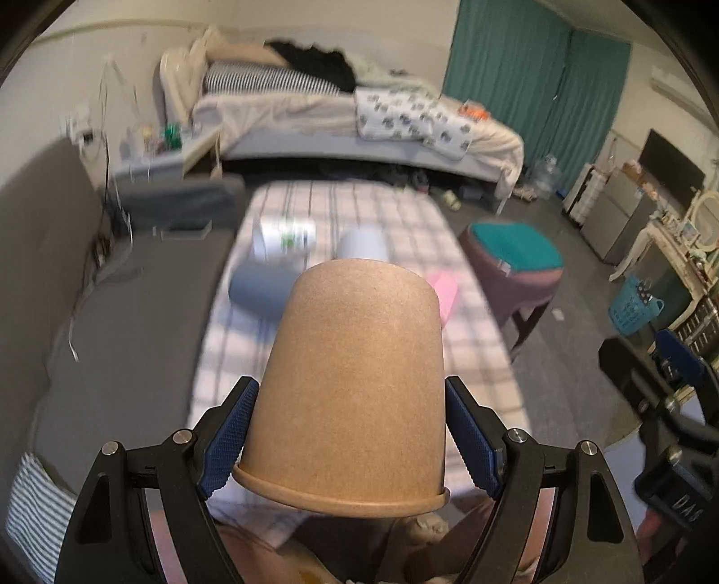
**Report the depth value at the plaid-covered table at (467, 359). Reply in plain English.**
In camera coordinates, the plaid-covered table at (467, 359) has a depth of 33.2 centimeters.

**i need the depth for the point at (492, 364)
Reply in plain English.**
The point at (492, 364) lies at roughly 33.0 centimeters from the camera.

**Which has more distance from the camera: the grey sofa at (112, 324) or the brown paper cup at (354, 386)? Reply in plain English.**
In this photo, of the brown paper cup at (354, 386) and the grey sofa at (112, 324), the more distant one is the grey sofa.

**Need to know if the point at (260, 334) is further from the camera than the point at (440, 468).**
yes

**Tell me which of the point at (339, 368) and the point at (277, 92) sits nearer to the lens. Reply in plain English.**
Of the two, the point at (339, 368) and the point at (277, 92), the one nearest the camera is the point at (339, 368).

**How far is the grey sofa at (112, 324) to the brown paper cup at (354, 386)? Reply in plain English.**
As the crow flies, the grey sofa at (112, 324) to the brown paper cup at (354, 386) is 72.3 centimeters.

